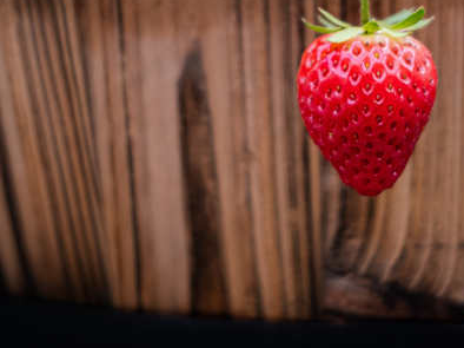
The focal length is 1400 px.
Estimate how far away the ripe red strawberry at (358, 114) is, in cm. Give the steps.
Endpoints: (368, 35), (369, 196)
Physical span ≈ 3.4 cm
Span in the image = √((369 - 368)² + (196 - 35)²) = 161 px
Depth = focal length · physical span / span in the image = 1400 · 3.4 / 161 = 29.6 cm
